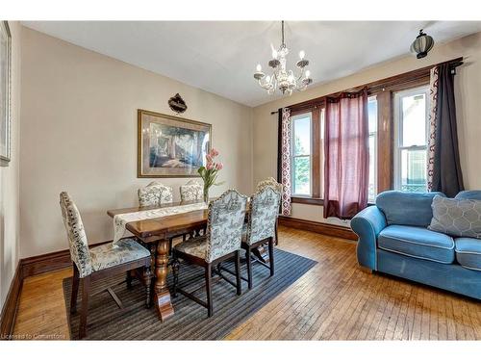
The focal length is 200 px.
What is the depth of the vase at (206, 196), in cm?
262.9
